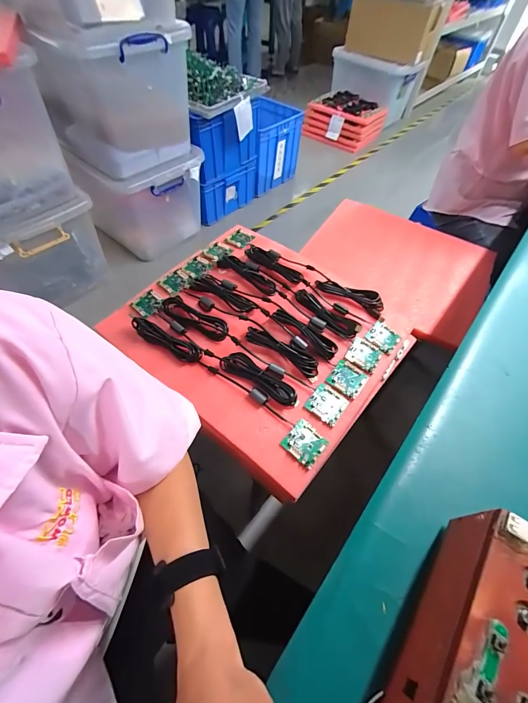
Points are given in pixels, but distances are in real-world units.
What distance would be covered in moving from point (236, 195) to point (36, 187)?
1058mm

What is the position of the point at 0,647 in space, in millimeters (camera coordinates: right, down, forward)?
(-174, 196, 202)

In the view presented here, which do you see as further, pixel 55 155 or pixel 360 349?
pixel 55 155

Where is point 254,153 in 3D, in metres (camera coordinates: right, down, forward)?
(-0.051, -1.104, 1.728)

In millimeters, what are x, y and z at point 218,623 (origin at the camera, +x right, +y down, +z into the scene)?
(-36, 218, 246)

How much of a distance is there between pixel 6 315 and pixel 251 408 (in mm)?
387

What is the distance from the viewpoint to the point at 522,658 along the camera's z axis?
0.17 metres

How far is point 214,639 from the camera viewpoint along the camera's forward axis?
9.29 inches

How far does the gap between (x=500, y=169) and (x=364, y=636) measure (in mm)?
1146

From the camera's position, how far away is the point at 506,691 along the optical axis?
0.17m

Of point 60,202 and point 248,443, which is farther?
point 60,202

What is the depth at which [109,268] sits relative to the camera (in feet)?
5.53

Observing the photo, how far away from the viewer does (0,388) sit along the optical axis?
15.1 centimetres

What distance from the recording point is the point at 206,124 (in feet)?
4.59

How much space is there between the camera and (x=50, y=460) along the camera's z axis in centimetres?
18.9

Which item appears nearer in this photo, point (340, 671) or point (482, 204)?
point (340, 671)

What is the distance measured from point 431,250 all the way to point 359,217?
25.3cm

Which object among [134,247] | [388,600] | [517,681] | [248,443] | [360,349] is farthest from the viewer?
[134,247]

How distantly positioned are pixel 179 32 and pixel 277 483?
4.569ft

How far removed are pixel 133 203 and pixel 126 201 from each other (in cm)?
2.8

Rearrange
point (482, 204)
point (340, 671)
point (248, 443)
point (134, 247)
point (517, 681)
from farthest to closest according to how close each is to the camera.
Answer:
1. point (134, 247)
2. point (482, 204)
3. point (248, 443)
4. point (340, 671)
5. point (517, 681)

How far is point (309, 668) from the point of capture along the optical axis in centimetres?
22.2

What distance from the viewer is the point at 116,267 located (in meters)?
1.66
